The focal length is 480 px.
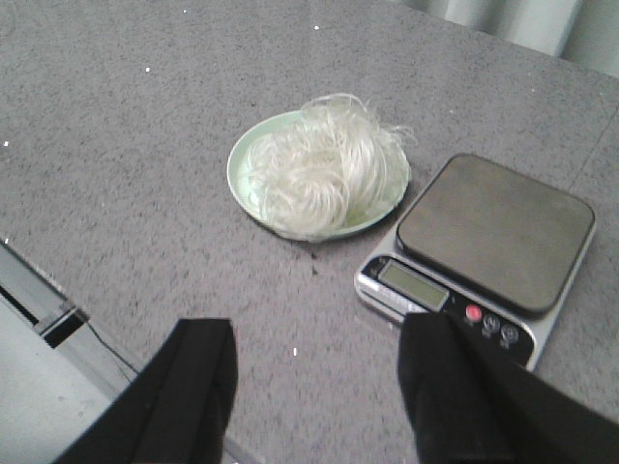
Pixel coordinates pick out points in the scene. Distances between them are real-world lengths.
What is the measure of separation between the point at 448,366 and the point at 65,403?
1.320 metres

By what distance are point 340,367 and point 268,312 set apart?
0.075m

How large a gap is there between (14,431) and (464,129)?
1.209m

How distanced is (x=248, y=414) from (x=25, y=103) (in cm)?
46.5

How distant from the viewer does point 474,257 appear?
0.392m

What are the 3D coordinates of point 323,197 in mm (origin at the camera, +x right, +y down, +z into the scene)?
(15, -20, 412)

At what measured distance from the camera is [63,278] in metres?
0.416

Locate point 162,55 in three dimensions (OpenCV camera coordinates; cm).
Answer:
(-19.5, -22.3, 64.6)

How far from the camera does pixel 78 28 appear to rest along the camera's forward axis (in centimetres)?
69.0

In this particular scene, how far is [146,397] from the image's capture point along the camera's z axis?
0.082 metres

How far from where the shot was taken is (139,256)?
432 mm

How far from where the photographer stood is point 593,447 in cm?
6.5

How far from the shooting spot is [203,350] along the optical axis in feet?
0.314

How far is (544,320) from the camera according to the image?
1.217 ft

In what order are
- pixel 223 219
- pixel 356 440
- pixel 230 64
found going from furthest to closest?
pixel 230 64 → pixel 223 219 → pixel 356 440

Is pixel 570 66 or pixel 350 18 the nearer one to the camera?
pixel 570 66

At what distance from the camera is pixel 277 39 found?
678 millimetres

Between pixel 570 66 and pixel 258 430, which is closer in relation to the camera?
pixel 258 430

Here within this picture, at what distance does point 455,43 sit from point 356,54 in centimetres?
14.5

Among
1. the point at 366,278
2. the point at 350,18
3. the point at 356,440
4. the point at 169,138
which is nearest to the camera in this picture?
the point at 356,440

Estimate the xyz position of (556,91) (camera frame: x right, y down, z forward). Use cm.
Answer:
(31.6, -16.3, 60.7)

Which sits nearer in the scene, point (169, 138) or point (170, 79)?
point (169, 138)

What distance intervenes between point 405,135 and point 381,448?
338 mm
